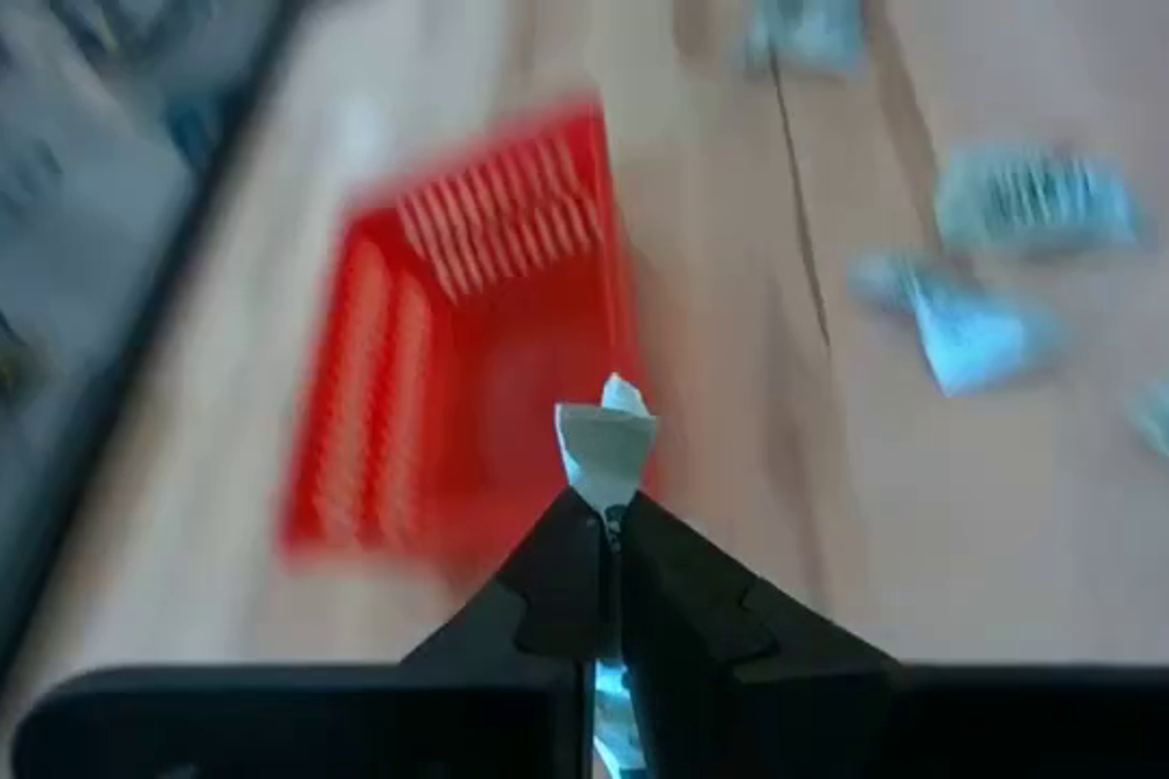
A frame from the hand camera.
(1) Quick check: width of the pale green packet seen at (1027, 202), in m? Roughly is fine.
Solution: 0.03 metres
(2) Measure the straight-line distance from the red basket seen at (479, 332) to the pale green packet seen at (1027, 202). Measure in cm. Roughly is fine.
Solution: 19 centimetres
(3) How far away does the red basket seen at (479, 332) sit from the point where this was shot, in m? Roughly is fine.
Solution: 0.29 metres
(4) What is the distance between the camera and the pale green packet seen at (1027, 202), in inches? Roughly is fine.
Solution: 8 inches
